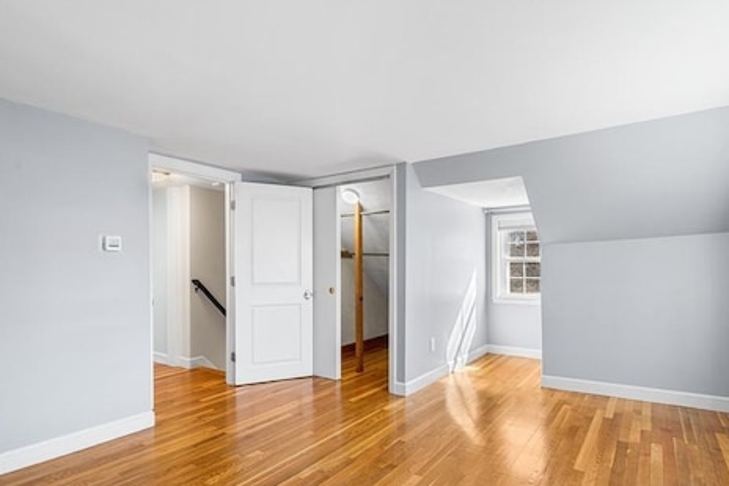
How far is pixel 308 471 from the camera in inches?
96.0

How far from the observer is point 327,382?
442 cm

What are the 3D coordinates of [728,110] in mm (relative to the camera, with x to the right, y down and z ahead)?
(2315, -831, 2967)

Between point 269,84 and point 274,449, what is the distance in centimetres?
226

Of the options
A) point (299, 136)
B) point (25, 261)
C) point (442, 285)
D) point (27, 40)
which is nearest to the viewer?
point (27, 40)

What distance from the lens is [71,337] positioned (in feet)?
8.92

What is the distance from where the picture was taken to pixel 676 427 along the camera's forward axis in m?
3.27

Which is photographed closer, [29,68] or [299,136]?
[29,68]

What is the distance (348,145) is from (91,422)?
2.78 metres

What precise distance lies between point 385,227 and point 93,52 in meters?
4.12

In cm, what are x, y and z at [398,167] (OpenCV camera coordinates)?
(31, -71, 421)

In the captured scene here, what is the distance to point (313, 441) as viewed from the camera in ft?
9.46

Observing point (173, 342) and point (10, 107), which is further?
point (173, 342)

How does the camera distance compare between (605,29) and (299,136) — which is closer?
(605,29)

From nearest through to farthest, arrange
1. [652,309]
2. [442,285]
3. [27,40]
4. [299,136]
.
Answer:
[27,40]
[299,136]
[652,309]
[442,285]

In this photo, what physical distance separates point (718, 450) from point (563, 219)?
6.82 ft

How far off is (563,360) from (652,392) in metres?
0.74

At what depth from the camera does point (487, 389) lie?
4.25 meters

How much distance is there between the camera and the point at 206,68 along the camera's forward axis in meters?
2.20

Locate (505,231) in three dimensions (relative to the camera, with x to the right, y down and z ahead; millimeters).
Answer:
(1904, -129, 6053)

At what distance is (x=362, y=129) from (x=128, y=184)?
70.0 inches

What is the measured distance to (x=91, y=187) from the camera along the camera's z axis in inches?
114

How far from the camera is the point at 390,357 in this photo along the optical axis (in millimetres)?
4169
